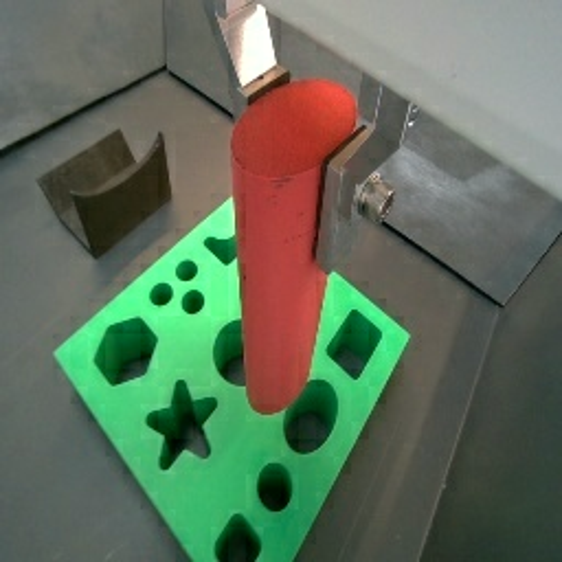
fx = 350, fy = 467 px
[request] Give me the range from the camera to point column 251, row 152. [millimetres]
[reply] I'd estimate 120 mm.
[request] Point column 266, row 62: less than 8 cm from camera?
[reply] no
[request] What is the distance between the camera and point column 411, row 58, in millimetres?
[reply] The depth is 71 mm.
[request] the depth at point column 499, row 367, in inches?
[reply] It's about 13.6 in away.
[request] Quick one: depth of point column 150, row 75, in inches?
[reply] 24.8 in or so.
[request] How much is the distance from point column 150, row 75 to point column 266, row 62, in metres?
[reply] Just about 0.588 m.
